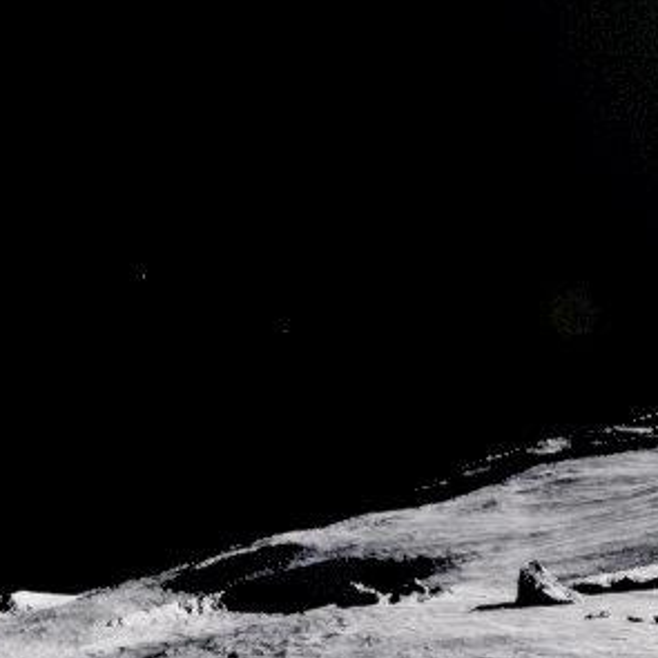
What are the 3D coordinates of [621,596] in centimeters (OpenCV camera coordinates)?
(1772, 1655, 3903)

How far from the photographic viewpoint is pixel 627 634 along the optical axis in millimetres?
23656

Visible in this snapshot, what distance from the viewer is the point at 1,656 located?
58.2 metres

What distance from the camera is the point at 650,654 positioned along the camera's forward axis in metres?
19.6

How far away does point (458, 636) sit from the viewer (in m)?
28.0

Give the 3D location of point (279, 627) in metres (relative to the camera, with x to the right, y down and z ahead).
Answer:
(-2.90, 19.48, 44.60)

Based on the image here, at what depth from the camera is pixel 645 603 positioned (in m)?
34.3

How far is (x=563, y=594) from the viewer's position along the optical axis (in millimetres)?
37822

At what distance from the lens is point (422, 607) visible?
139 feet

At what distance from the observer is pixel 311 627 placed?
4095 cm

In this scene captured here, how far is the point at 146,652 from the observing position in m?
51.0
